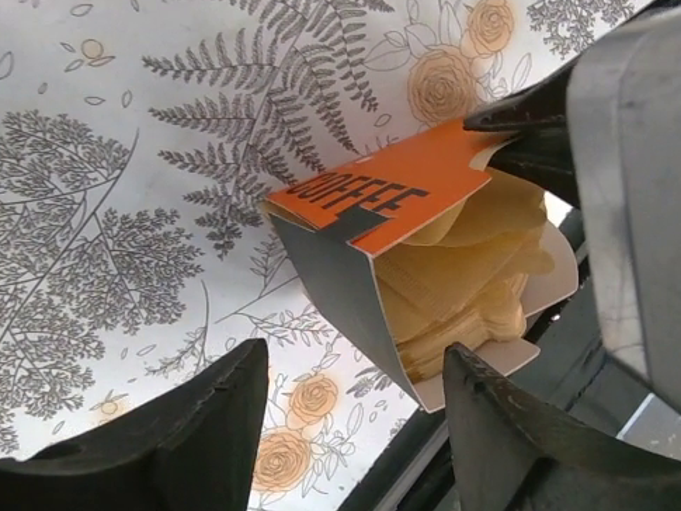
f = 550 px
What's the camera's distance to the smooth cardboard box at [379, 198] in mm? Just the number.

194

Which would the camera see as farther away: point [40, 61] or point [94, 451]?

point [40, 61]

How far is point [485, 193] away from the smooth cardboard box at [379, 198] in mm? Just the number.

36

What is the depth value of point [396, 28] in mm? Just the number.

264

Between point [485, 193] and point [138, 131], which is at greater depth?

point [138, 131]

